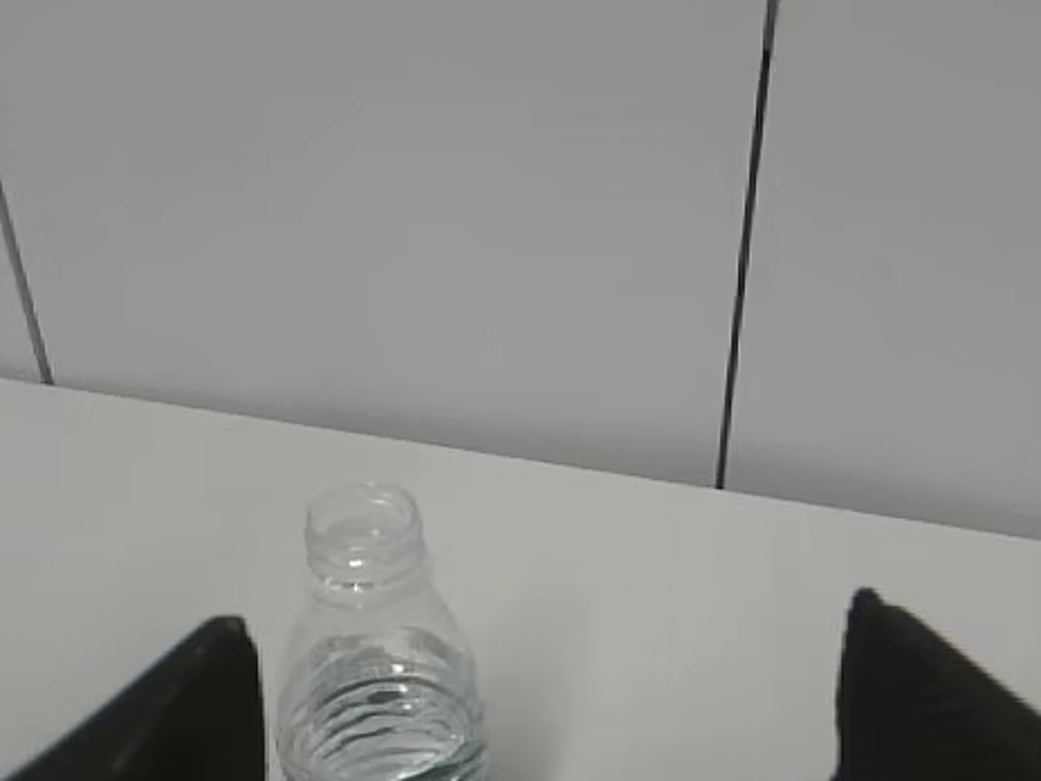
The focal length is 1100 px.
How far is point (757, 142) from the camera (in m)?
0.49
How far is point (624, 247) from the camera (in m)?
0.53
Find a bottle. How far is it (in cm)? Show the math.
Location: (380, 705)
Opposite edges: (282, 758), (483, 724)
Size in pixels = √((483 − 282)² + (758 − 724)²) = 204 px
Real size ≈ 5.6 cm
Distance = focal length × real size ÷ size in pixels = 1100 × 5.6 ÷ 204 = 30.2 cm
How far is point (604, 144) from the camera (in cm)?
50.4
